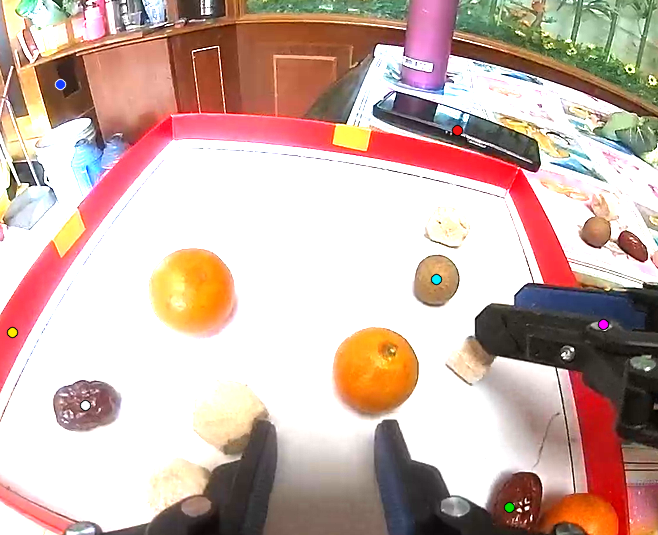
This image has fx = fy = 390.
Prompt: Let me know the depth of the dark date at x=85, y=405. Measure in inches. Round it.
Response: 4 in

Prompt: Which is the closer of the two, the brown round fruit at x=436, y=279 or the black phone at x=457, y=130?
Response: the brown round fruit

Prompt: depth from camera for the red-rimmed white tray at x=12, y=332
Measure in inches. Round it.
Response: 5 in

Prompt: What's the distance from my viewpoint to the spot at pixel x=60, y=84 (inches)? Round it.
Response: 56 in

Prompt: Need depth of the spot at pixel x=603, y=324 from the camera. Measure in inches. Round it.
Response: 4 in

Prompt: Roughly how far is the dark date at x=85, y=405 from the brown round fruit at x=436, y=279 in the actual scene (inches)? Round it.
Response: 6 in

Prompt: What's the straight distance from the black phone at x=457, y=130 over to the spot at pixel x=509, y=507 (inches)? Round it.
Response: 13 in

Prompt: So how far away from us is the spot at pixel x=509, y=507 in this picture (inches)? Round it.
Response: 4 in

